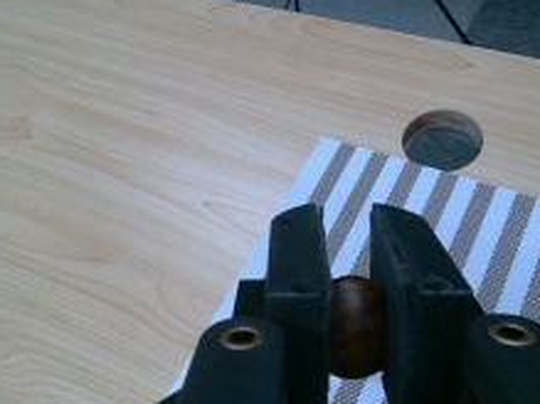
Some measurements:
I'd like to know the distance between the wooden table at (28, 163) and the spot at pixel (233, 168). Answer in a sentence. The straight-line distance between the wooden table at (28, 163) and the spot at pixel (233, 168) is 166 millimetres.
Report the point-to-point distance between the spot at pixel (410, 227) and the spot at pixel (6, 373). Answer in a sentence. The spot at pixel (410, 227) and the spot at pixel (6, 373) sit about 306 millimetres from each other.
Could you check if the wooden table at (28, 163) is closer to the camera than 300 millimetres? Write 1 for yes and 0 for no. 0
